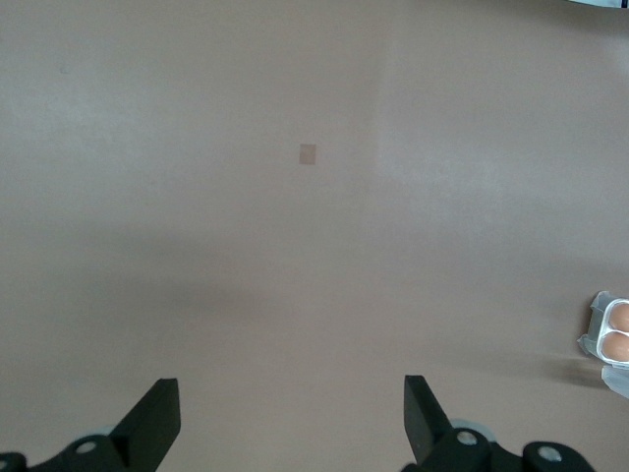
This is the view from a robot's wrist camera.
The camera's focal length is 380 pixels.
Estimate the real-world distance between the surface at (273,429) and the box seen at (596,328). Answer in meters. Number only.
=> 0.522
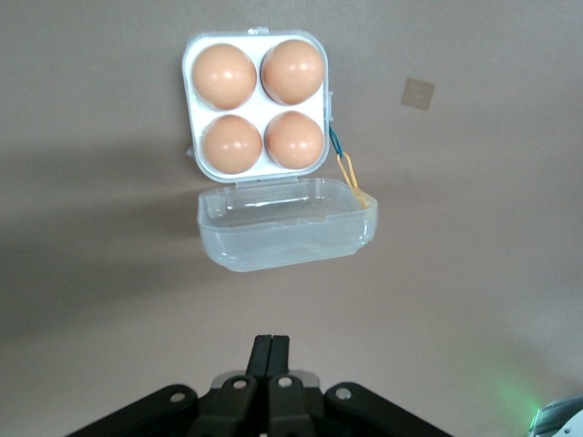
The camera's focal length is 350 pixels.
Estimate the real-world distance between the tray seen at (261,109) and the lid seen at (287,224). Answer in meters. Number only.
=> 0.107
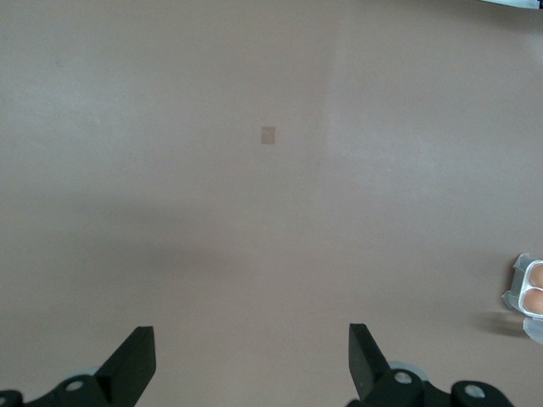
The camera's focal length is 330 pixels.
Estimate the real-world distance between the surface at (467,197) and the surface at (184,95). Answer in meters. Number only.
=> 0.523
